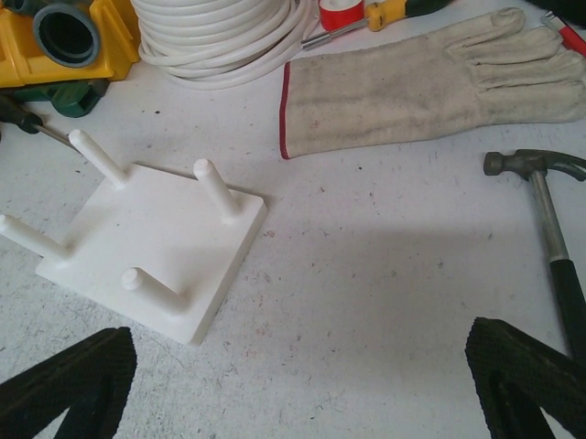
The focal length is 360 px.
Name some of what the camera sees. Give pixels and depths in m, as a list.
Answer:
- hammer (548,238): 0.226 m
- glove (430,73): 0.304 m

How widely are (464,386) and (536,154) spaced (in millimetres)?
169

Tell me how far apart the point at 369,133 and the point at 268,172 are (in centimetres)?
9.0

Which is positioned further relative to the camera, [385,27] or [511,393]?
[385,27]

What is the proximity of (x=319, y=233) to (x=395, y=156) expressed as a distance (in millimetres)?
92

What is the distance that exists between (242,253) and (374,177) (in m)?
0.121

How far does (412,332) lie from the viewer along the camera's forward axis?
22.1cm

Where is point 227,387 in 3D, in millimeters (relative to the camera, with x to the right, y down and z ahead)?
(-40, 108, 225)

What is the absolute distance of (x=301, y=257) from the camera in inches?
10.32

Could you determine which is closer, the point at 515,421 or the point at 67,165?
the point at 515,421

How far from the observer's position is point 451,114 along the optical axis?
0.276m

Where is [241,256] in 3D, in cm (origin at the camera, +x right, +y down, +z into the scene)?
(-3.7, 2.9, 26.6)

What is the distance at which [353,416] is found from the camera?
0.668 ft

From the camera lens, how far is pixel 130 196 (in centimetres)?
30.7

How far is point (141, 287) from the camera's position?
0.649ft

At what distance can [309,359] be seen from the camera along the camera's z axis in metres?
0.224

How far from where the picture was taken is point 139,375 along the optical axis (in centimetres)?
24.0

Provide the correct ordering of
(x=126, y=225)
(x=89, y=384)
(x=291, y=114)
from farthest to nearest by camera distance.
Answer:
(x=291, y=114)
(x=126, y=225)
(x=89, y=384)
